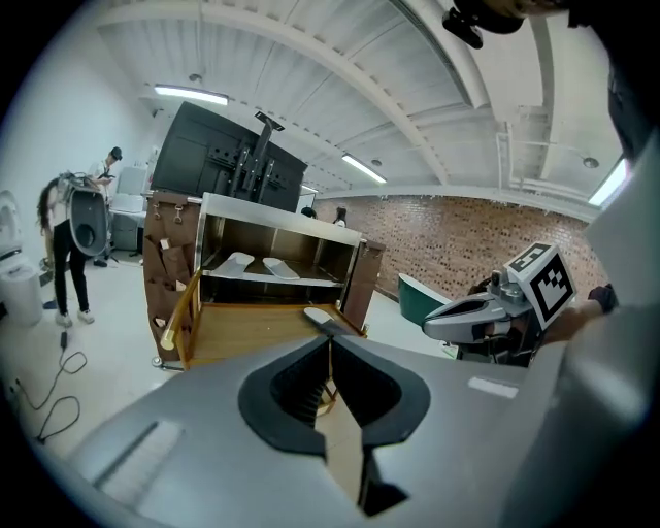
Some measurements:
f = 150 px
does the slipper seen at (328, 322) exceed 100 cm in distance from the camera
Nope
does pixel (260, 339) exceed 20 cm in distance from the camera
Yep
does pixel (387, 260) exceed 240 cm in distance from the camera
Yep
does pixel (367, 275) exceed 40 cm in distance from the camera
Yep
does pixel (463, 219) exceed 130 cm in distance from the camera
Yep
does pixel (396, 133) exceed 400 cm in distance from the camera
Nope
